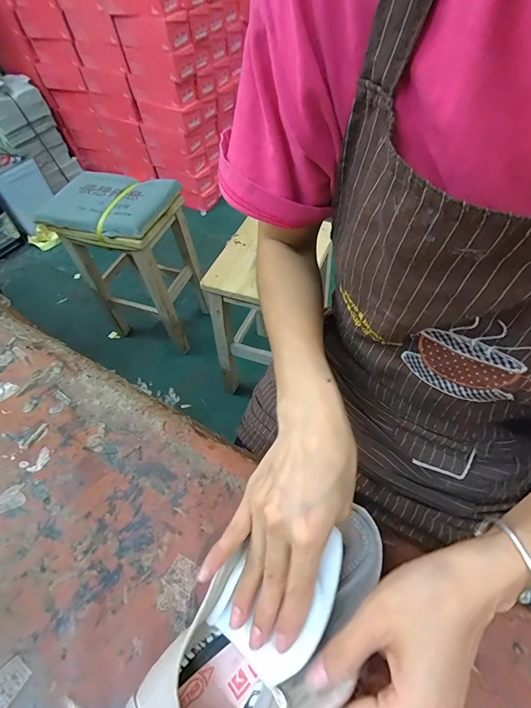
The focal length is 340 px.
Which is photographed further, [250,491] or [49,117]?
[49,117]

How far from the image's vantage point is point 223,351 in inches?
38.88

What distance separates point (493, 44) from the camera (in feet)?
0.461

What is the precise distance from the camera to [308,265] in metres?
0.354

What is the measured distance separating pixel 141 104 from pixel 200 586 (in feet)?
6.159

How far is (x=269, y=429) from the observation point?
0.446m

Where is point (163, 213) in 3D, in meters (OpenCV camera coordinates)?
(-0.287, -0.395, 0.954)

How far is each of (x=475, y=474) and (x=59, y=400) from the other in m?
0.455

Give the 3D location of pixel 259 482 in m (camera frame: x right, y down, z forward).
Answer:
(-0.004, 0.094, 0.249)

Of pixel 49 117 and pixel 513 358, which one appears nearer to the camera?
pixel 513 358

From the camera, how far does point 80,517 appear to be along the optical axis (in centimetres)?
31.3

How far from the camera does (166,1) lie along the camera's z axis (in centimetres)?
114.8

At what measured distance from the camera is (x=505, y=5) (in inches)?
5.23

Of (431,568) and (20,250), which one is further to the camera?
(20,250)

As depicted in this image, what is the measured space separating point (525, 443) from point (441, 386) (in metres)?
0.134

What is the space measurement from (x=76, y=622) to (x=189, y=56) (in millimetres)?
1743

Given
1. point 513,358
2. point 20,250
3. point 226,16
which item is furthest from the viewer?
point 20,250

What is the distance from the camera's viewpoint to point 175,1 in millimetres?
1180

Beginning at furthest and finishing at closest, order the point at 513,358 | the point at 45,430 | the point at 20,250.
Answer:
the point at 20,250 > the point at 45,430 > the point at 513,358

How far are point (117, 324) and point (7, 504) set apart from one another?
1.142 m

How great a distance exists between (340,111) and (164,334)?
128.3 centimetres

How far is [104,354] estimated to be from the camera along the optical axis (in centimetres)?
134.6

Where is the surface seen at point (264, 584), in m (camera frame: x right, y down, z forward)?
(-0.001, 0.159, 0.235)
